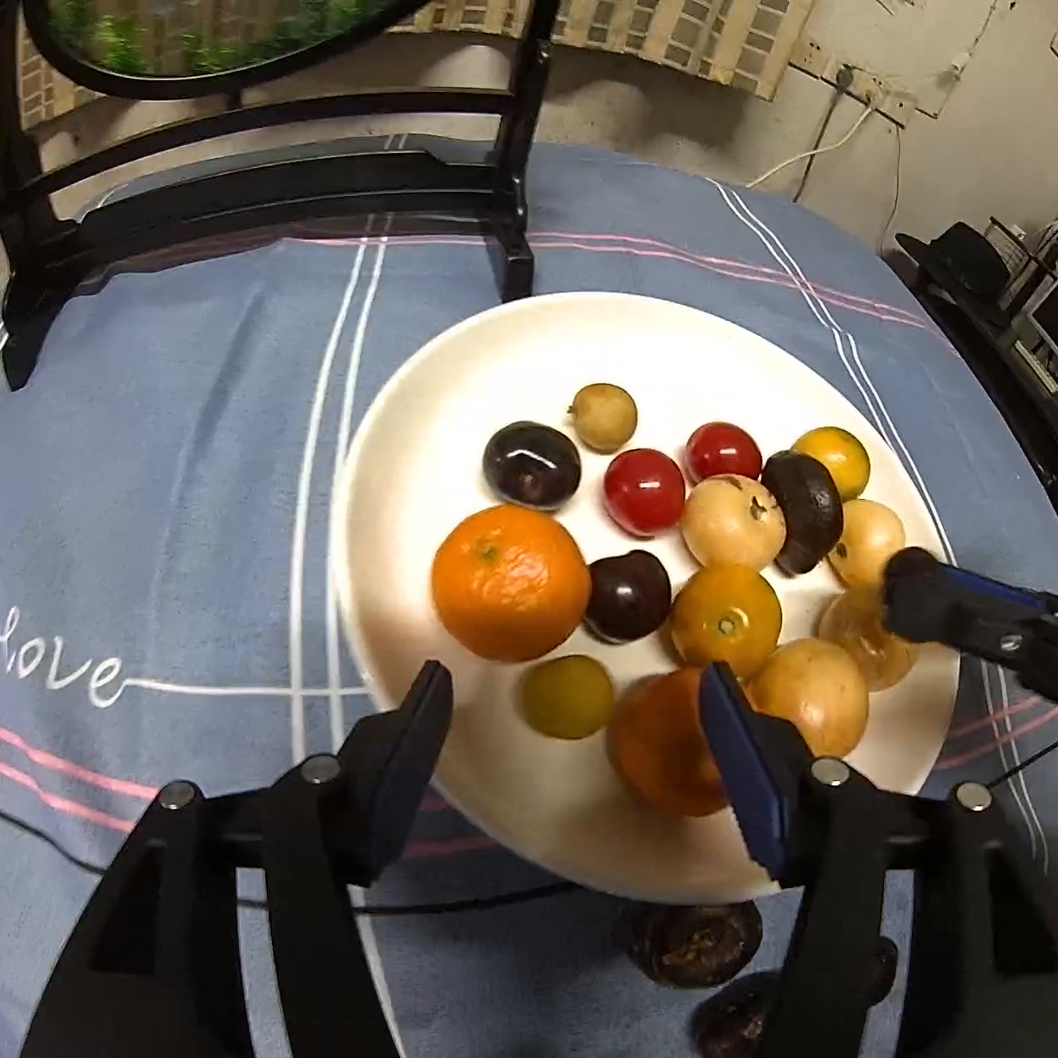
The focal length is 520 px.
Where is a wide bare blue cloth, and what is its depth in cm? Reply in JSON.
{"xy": [219, 364], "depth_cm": 19.9}
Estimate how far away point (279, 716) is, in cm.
14.1
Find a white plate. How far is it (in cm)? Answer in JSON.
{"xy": [552, 798], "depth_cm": 13.3}
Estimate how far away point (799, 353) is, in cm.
29.0
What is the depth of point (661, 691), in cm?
14.1
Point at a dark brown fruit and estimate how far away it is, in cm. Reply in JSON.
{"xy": [800, 482], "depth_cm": 18.4}
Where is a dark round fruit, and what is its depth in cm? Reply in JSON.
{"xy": [533, 466], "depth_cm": 17.5}
